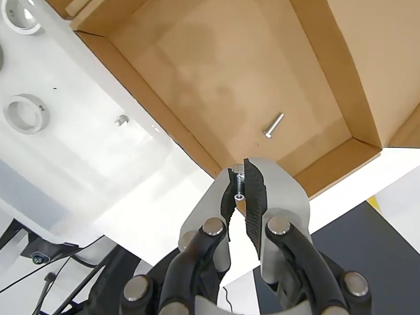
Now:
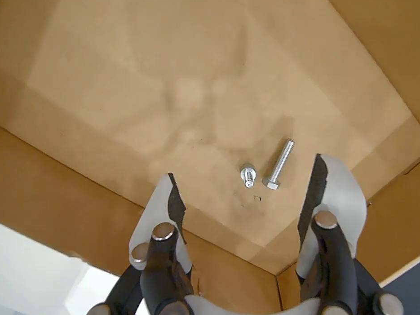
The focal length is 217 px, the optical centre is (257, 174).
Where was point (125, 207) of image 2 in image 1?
[182, 128]
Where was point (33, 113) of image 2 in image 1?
[152, 60]
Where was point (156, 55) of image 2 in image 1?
[231, 52]
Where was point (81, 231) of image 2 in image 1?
[170, 128]
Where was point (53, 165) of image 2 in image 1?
[150, 92]
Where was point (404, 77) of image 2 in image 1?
[340, 95]
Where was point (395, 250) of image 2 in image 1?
[324, 180]
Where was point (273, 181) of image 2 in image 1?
[269, 133]
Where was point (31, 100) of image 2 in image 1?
[154, 53]
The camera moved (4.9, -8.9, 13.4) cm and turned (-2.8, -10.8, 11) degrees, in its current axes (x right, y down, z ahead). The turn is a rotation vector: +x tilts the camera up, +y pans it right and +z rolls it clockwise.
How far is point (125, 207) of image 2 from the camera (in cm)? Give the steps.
Match in image 1: (182, 128)
Lens distortion: small
With the camera's turn undone = (182, 128) rotated by (2.8, 10.8, -11) degrees = (217, 130)
Shift in x = 217 − 125 = 92 px
Pixels from centre = 217 − 257 = -40 px
Depth = (focal length × move right − pixels from centre × move ahead) / shift = (217 × 4.9 − (-40) × 13.4) / 92 = (1063.3 − (-536)) / 92 = 1599.3 / 92 = 17.4 cm
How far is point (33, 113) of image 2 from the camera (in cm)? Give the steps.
Match in image 1: (152, 60)
Lens distortion: too large to triangulate
Estimated depth ≈ 14.2 cm
